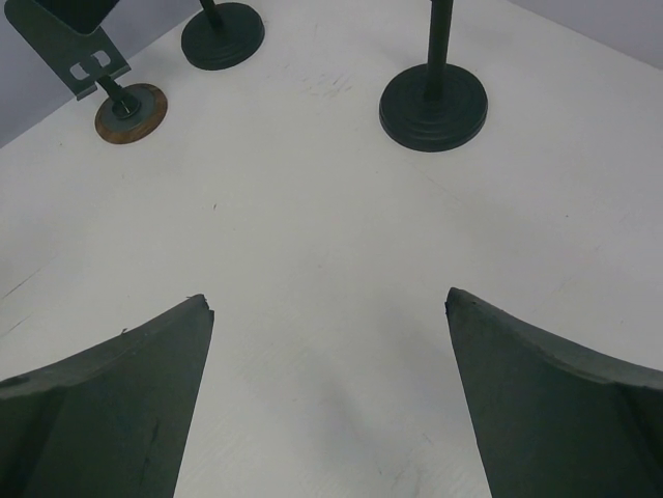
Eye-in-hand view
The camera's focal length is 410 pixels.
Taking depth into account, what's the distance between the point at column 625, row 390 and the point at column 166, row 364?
10.2 cm
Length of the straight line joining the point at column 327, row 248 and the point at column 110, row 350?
29.6 cm
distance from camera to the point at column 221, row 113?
48.1 cm
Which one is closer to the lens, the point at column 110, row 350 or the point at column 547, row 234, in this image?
the point at column 110, row 350
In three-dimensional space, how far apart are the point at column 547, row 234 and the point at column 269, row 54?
39.2 cm
